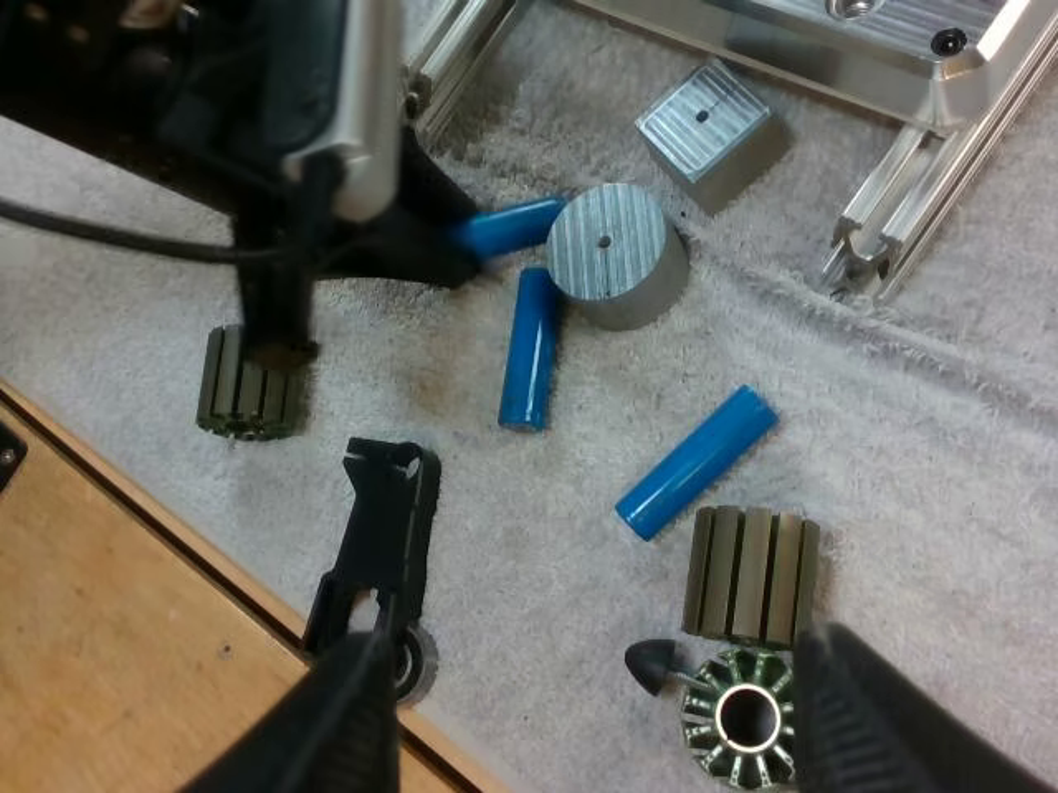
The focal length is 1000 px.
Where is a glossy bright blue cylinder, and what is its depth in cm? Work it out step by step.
Pixel: (519, 227)
Opposite edges: (458, 243), (556, 217)
Span in the image = sqrt((556 - 458)^2 + (243 - 217)^2) = 101 px
Actual span: about 4.1 cm
Depth = focal length * actual span / span in the image = 1000 * 4.1 / 101 = 40.6 cm
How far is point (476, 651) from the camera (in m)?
0.38
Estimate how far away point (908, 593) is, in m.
0.32
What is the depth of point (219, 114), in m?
0.31
